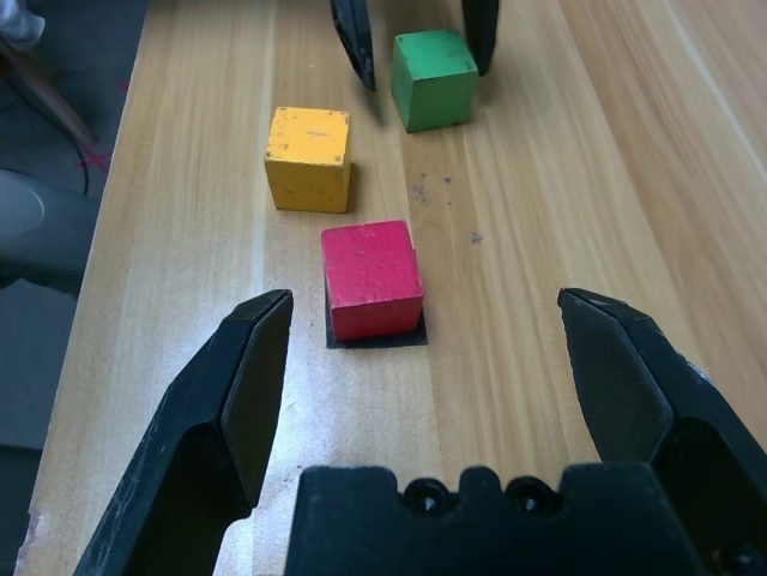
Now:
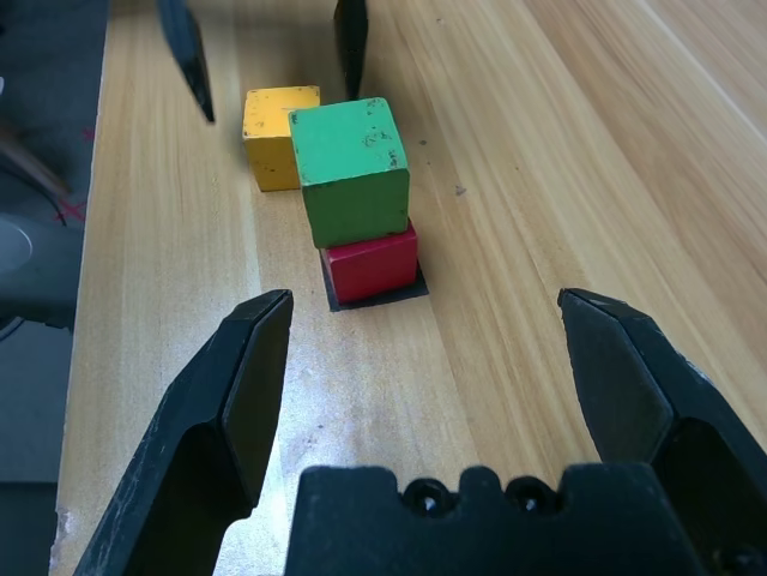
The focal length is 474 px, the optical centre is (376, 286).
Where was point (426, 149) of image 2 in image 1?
[449, 187]
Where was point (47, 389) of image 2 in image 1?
[48, 335]
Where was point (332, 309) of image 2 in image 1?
[329, 345]
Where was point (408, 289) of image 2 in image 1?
[407, 337]
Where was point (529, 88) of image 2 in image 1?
[564, 136]
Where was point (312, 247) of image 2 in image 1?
[318, 276]
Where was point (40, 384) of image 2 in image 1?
[42, 329]
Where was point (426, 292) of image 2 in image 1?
[424, 342]
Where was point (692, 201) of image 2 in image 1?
[710, 284]
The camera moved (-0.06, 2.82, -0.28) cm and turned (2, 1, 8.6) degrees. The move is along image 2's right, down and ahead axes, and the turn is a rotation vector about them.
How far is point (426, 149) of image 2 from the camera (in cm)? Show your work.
In image 1: (449, 187)
Lens distortion: small
Corrected for the turn = (449, 187) rotated by (-2, -1, -8.6) degrees = (426, 195)
Parallax in y = 195 - 149 = 46 px
Pixels from centre = 195 - 286 = -91 px
Depth = (focal length * move down - pixels from centre * move ahead) / parallax = (474 * 2.82 - (-91) * (-0.28)) / 46 = (1336.68 - 25.48) / 46 = 1311.2 / 46 = 28.5 cm
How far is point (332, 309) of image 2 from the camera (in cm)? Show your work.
In image 1: (329, 345)
Lens distortion: small
Corrected for the turn = (329, 345) rotated by (-2, -1, -8.6) degrees = (331, 369)
Parallax in y = 369 - 309 = 60 px
Pixels from centre = 369 - 286 = 83 px
Depth = (focal length * move down - pixels from centre * move ahead) / parallax = (474 * 2.82 - 83 * (-0.28)) / 60 = (1336.68 - (-23.24)) / 60 = 1359.92 / 60 = 22.7 cm
